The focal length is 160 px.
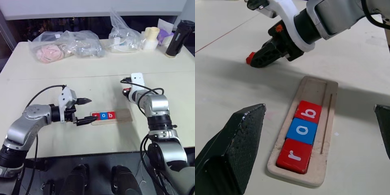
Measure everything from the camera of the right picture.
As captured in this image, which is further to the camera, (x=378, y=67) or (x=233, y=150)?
(x=378, y=67)

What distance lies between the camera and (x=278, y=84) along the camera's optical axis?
0.877 ft

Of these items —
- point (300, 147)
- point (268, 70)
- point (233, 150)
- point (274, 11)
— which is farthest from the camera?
point (268, 70)

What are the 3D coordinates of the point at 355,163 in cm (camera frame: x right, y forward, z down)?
(7.1, 17.5, 7.5)

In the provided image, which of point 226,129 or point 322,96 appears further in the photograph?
point 322,96

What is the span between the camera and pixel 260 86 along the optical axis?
10.29 inches

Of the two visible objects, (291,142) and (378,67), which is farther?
(378,67)

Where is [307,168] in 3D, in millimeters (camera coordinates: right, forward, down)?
(15, 165, 74)

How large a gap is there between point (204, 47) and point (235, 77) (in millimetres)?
128

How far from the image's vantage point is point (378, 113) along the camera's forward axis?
94 millimetres

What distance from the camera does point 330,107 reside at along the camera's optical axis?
0.23 metres

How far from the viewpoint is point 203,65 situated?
295 millimetres

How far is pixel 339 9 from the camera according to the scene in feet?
0.66

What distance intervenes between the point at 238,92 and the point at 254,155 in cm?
17.8

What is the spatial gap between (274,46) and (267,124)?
4.96 inches

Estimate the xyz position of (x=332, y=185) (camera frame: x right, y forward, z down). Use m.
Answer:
(0.041, 0.159, 0.090)

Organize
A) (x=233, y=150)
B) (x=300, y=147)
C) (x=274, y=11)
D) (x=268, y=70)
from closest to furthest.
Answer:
1. (x=233, y=150)
2. (x=300, y=147)
3. (x=274, y=11)
4. (x=268, y=70)

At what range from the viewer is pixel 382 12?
189 mm

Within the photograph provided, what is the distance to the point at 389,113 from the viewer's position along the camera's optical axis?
0.267 feet

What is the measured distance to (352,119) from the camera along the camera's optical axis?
8.70 inches

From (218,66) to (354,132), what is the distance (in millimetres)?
252

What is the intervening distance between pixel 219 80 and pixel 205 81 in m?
0.02

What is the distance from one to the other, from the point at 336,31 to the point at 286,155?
0.18 meters
